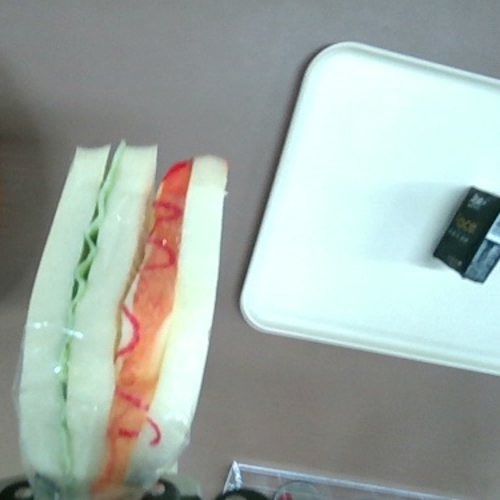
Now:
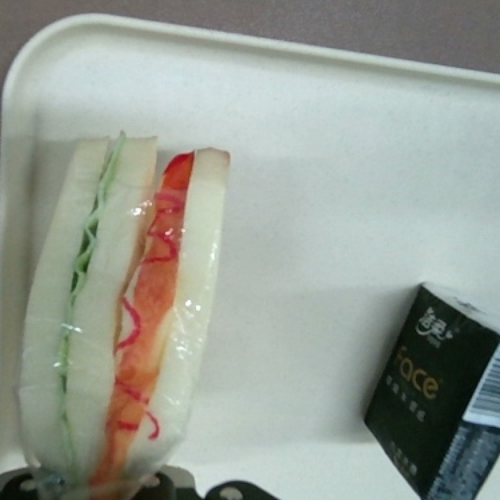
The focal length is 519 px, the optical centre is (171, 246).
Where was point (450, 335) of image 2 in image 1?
[484, 203]
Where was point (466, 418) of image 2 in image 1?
[486, 237]
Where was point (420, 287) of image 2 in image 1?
[471, 187]
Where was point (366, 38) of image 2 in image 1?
[464, 62]
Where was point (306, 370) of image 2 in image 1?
[408, 222]
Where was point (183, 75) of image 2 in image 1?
[379, 72]
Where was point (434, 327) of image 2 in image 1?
[477, 201]
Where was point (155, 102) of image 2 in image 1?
[364, 82]
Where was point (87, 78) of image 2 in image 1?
[337, 69]
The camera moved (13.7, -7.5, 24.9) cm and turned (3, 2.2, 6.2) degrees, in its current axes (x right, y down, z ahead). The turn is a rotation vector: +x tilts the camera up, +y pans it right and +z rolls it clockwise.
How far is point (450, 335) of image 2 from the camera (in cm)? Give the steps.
Same point in image 1: (484, 203)
Lens distortion: small
With the camera's turn undone = (484, 203) rotated by (-3, -2.2, -6.2) degrees = (451, 199)
Shift in y = 199 - 335 = -136 px
Pixels from centre = 199 - 246 = -47 px
Depth = (focal length × move down - pixels from centre × move ahead) / shift = (519 × (-7.5) - (-47) × 24.9) / (-136) = (-3892.5 - (-1170.3)) / (-136) = -2722.2 / (-136) = 20.0 cm
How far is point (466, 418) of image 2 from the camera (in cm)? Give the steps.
Same point in image 1: (486, 237)
Lens distortion: small
With the camera's turn undone = (486, 237) rotated by (-3, -2.2, -6.2) degrees = (458, 232)
Shift in y = 232 - 418 = -186 px
Pixels from centre = 232 - 246 = -14 px
Depth = (focal length × move down - pixels from centre × move ahead) / shift = (519 × (-7.5) - (-14) × 24.9) / (-186) = (-3892.5 - (-348.6)) / (-186) = -3543.9 / (-186) = 19.1 cm
